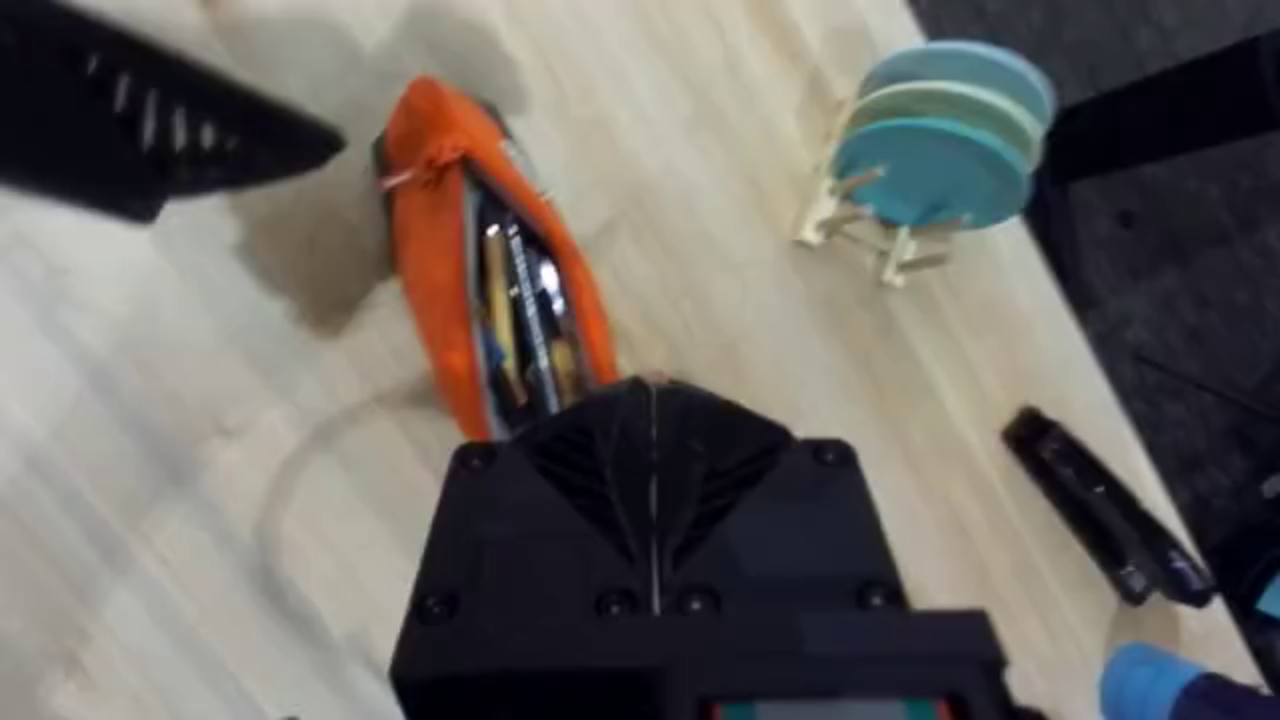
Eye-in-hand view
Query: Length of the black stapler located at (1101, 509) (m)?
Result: 0.174
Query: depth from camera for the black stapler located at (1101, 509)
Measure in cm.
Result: 52.1
